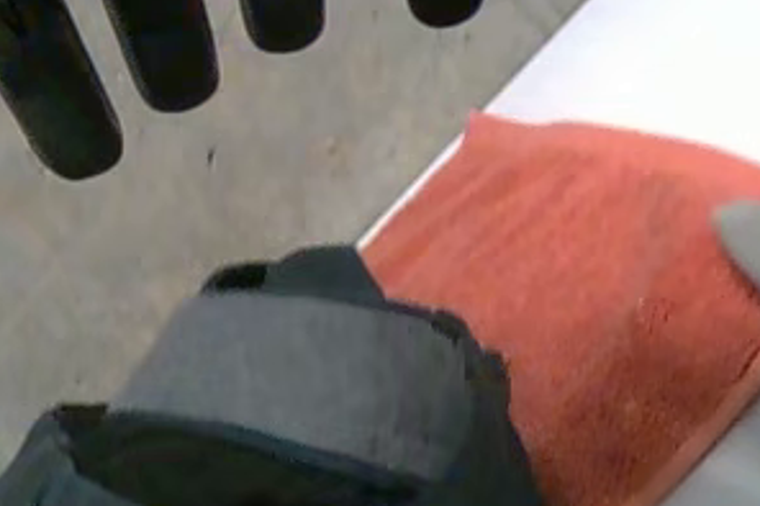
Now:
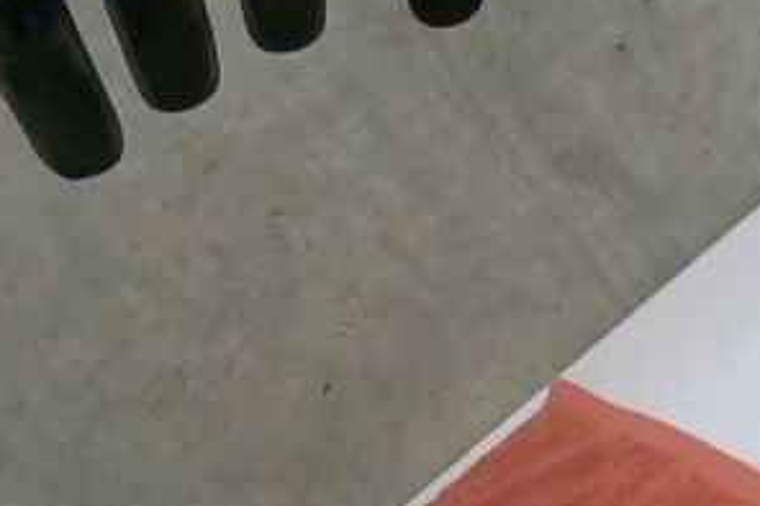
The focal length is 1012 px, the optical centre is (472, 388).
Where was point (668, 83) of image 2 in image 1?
out of view
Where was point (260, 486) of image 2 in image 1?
[152, 278]
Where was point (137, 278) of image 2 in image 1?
out of view
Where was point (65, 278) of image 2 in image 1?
out of view
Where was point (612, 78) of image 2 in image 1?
out of view
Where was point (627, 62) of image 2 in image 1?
out of view
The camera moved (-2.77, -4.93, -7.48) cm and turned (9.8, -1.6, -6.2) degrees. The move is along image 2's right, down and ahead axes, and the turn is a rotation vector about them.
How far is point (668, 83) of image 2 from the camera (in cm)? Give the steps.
In image 1: out of view, so can't triangulate
Depth by eye ≈ 71.5 cm
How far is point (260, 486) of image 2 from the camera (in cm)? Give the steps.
In image 1: (152, 278)
Lens distortion: small
Without the rotation = (152, 278) rotated by (-9.8, 1.6, 6.2) degrees = (189, 420)
Parallax in x = 189 - 260 = -71 px
Pixels from centre = 189 - 472 = -283 px
Depth = (focal length · move right - pixels from centre · move ahead) / parallax = (1012 · (-2.77) - (-283) · (-7.48)) / (-71) = (-2803.24 - 2116.84) / (-71) = -4920.08 / (-71) = 69.3 cm
